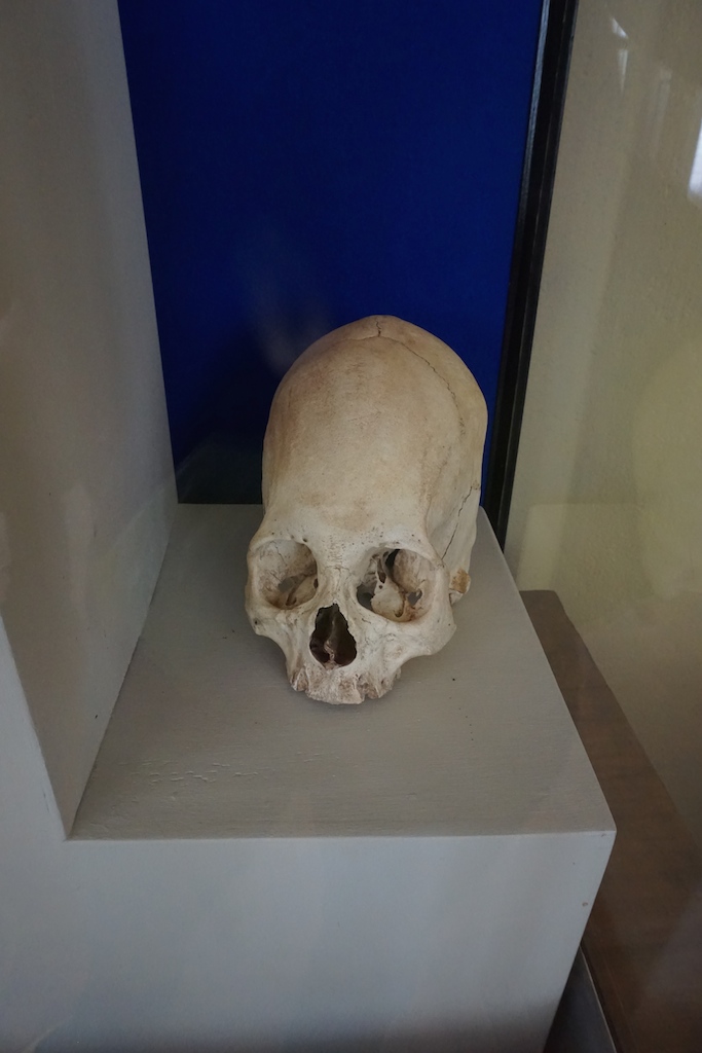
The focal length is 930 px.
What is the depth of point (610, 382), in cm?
63.1
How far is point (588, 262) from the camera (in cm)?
63.9
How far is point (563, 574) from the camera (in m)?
0.669
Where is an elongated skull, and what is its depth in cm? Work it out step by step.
Position in the image: (366, 508)
Endpoints: (335, 700), (398, 318)
Size in the image = √((398 - 335)² + (700 - 318)²) = 387 px
True size ≈ 21.0 cm
Distance from the camera = focal length × true size / size in the image = 930 × 21.0 / 387 = 50.5 cm
